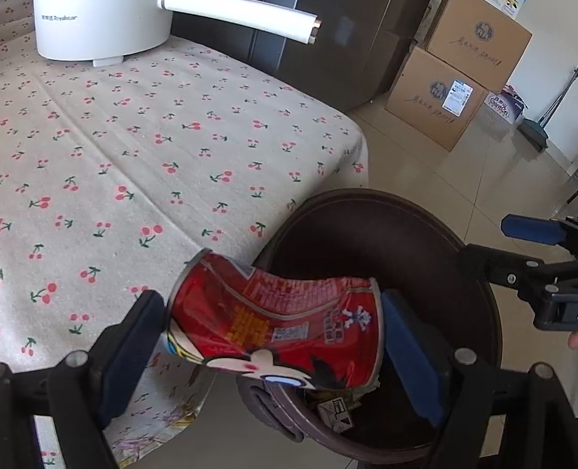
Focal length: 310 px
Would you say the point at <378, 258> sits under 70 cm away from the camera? Yes.
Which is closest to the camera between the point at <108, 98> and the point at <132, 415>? point at <132, 415>
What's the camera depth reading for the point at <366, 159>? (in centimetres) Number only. 36.1
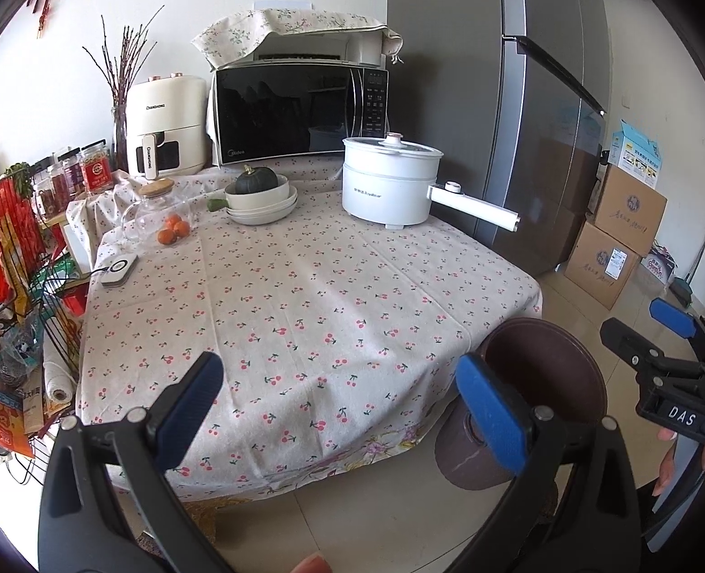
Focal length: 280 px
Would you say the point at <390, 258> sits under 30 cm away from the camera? No.
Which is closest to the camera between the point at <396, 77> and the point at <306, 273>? point at <306, 273>
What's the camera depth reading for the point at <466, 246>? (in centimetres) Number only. 56.2
